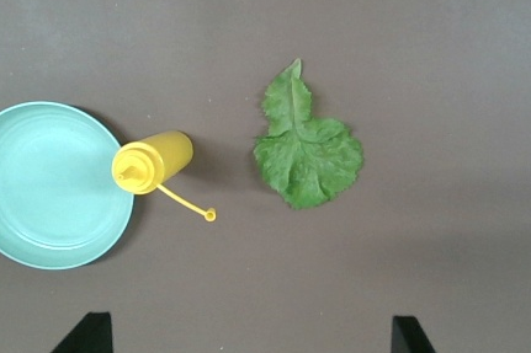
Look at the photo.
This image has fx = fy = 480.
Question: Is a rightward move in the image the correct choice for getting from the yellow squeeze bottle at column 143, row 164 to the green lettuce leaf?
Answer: Yes

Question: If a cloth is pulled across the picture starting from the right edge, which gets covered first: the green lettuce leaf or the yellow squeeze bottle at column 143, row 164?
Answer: The green lettuce leaf

